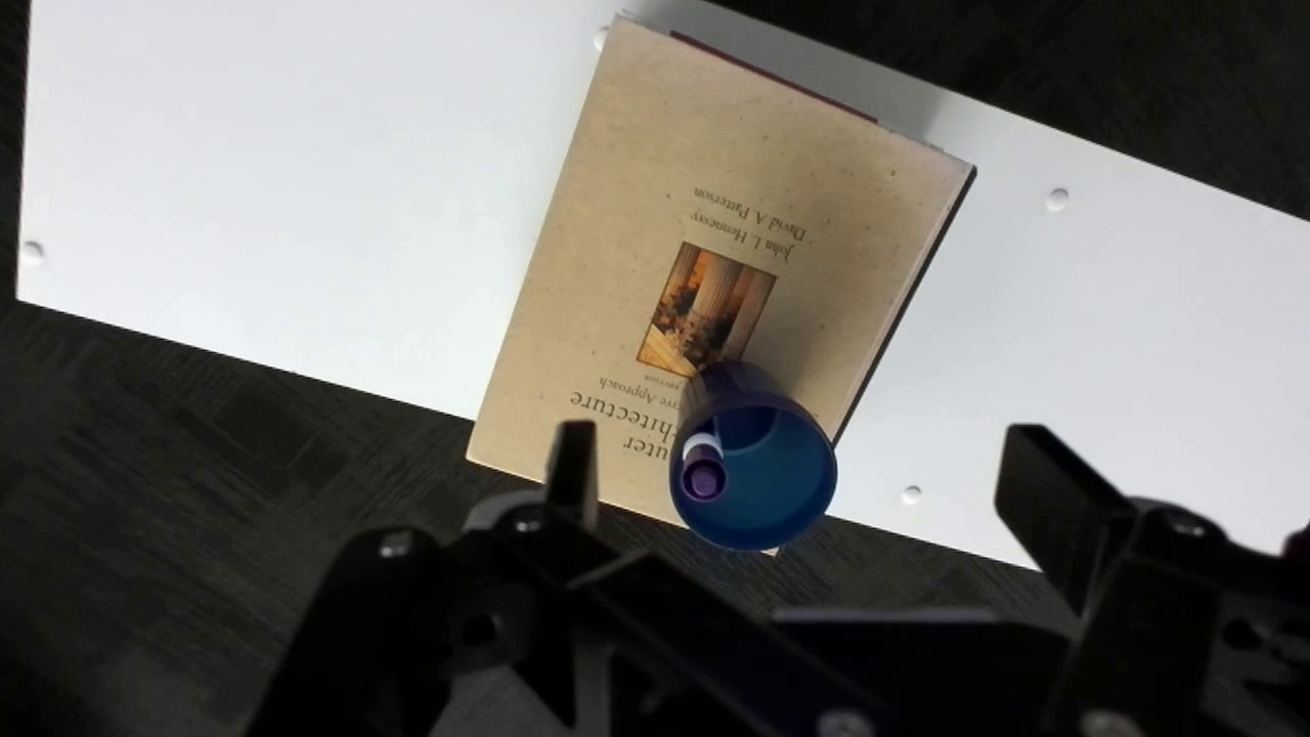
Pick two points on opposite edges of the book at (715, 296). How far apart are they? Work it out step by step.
Real size ~ 18.9 cm
Endpoints: (539, 237), (880, 352)
Size in pixels = sqrt((880 - 539)**2 + (352 - 237)**2) = 360 px
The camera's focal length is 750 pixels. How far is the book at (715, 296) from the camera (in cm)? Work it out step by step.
Depth = focal length * real size / size in pixels = 750 * 18.9 / 360 = 39.4 cm
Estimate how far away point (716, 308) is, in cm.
39.1
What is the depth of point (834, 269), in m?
0.39
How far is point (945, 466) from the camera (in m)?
0.54
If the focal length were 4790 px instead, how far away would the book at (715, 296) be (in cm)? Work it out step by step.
Depth = focal length * real size / size in pixels = 4790 * 18.9 / 360 = 251.5 cm
